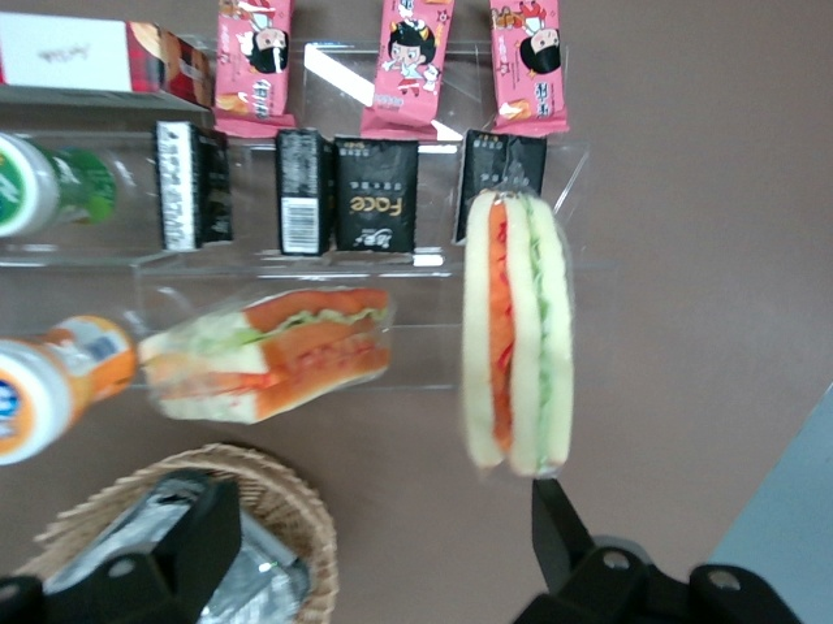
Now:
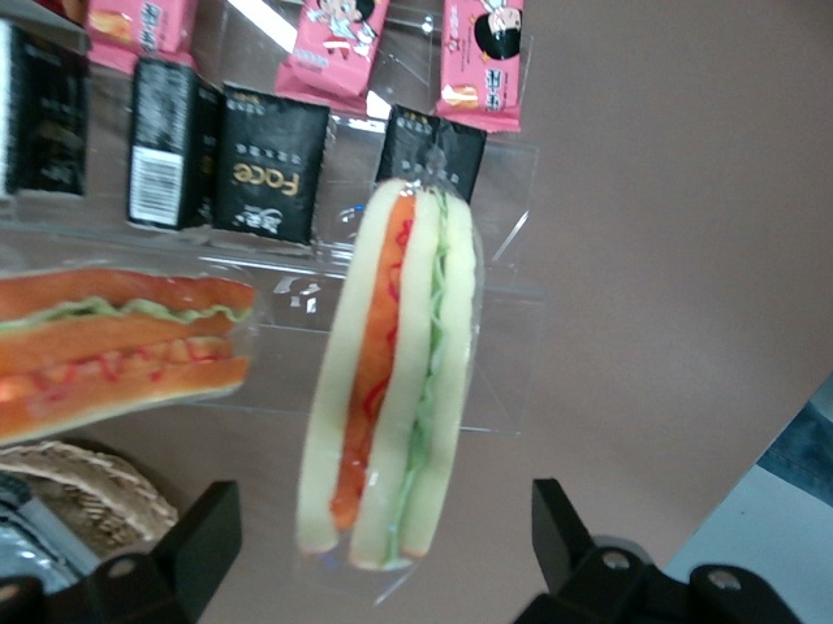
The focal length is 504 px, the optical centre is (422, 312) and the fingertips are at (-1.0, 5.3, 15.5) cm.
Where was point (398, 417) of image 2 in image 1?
[526, 369]
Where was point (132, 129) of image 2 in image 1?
[278, 185]
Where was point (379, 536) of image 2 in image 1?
[531, 451]
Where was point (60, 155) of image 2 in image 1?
[221, 212]
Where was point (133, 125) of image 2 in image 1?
[279, 182]
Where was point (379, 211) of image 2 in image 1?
[480, 219]
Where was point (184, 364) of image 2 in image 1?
[354, 354]
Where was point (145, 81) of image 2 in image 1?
[285, 147]
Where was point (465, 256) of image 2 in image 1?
[553, 243]
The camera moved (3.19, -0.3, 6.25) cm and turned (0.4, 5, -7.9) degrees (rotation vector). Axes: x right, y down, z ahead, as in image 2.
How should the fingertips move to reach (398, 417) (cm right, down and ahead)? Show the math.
Match in image 1: (526, 369)
Lens distortion: small
Corrected for the turn = (526, 369) rotated by (-0.4, -5, 7.9) degrees = (472, 382)
Shift in x = 472 - 398 = 74 px
Pixels from centre = 472 - 422 = 50 px
Depth = (focal length * move right - pixels from centre * move ahead) / shift = (504 * 3.19 - 50 * 6.25) / 74 = (1607.76 - 312.5) / 74 = 1295.26 / 74 = 17.5 cm
Right of the camera = (x - centre x) * depth / focal length = (398 - 422) * 17.5 / 504 = -0.8 cm
Down from the camera = (y - centre y) * depth / focal length = (417 - 312) * 17.5 / 504 = 3.6 cm
From the fingertips = (right, down, depth) - fingertips = (-0.8, 3.6, 17.5) - (-1.0, 5.3, 15.5) = (0.2, -1.7, 2.0) cm
Between the fingers? no
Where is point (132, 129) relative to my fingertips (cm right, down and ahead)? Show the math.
Match in image 1: (278, 185)
Lens distortion: small
Corrected for the turn = (278, 185) rotated by (-0.4, -5, 7.9) degrees = (249, 163)
Shift in x = 249 - 132 = 117 px
Pixels from centre = 249 - 422 = -173 px
Depth = (focal length * move right - pixels from centre * move ahead) / shift = (504 * 3.19 - (-173) * 6.25) / 117 = (1607.76 - (-1081.25)) / 117 = 2689.01 / 117 = 23.0 cm
Right of the camera ~ -13.4 cm
Down from the camera ~ -8.5 cm
From the fingertips = (right, down, depth) - fingertips = (-13.4, -8.5, 23.0) - (-1.0, 5.3, 15.5) = (-12.4, -13.8, 7.5) cm
Between the fingers? no
